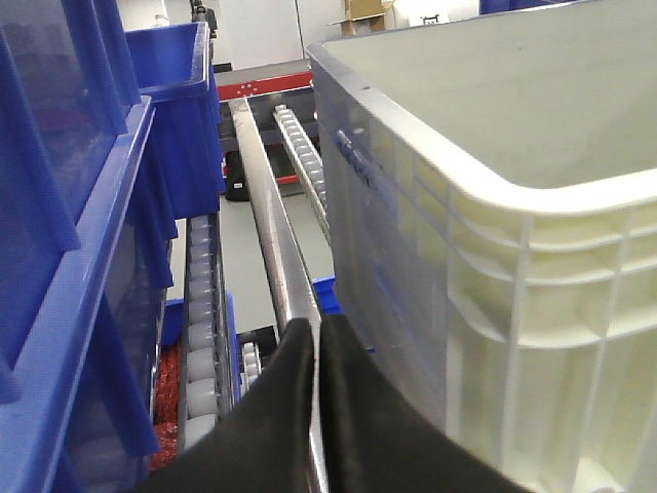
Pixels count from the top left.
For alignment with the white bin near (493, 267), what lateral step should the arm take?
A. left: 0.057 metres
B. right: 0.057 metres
B
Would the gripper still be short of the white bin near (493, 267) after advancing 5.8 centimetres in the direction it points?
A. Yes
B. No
B
